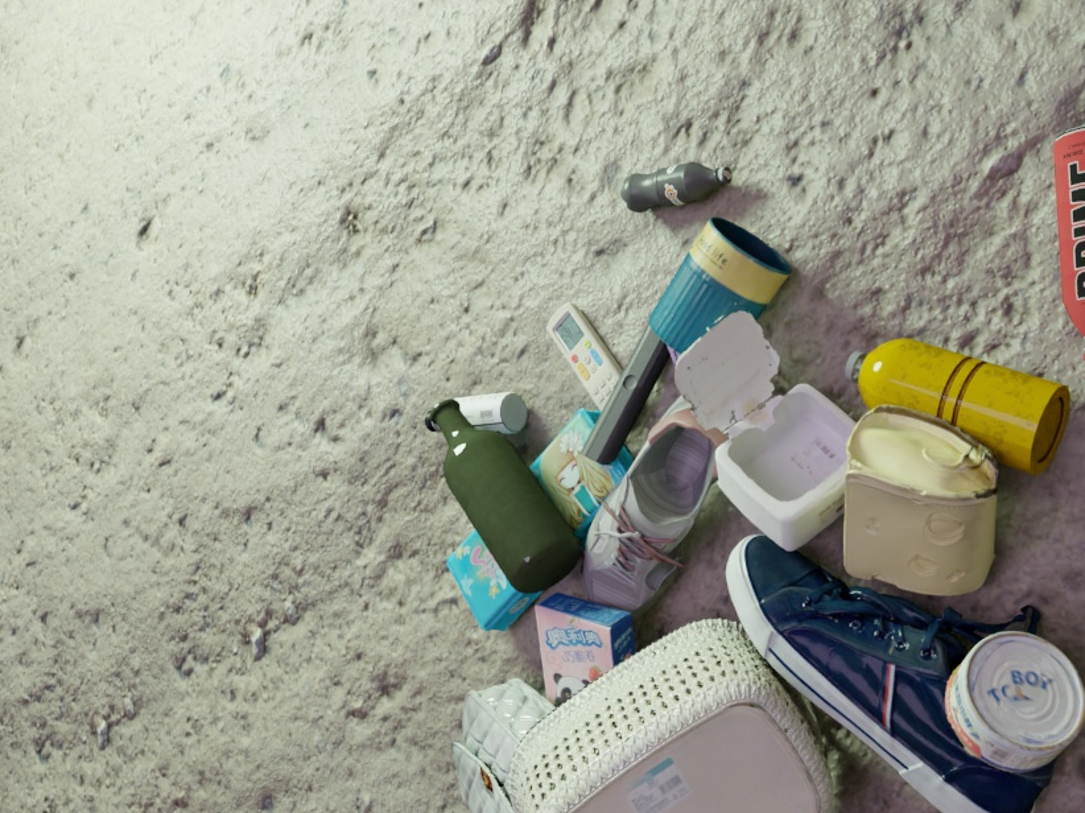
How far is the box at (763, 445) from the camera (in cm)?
96.8
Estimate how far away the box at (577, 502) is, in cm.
115.6
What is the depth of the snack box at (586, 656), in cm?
107.5
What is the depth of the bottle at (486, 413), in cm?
121.6
